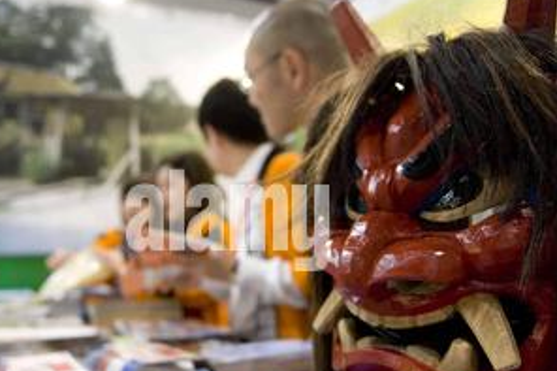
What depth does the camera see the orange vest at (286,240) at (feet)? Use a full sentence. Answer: As far as I can tell, the orange vest at (286,240) is 5.5 ft from the camera.
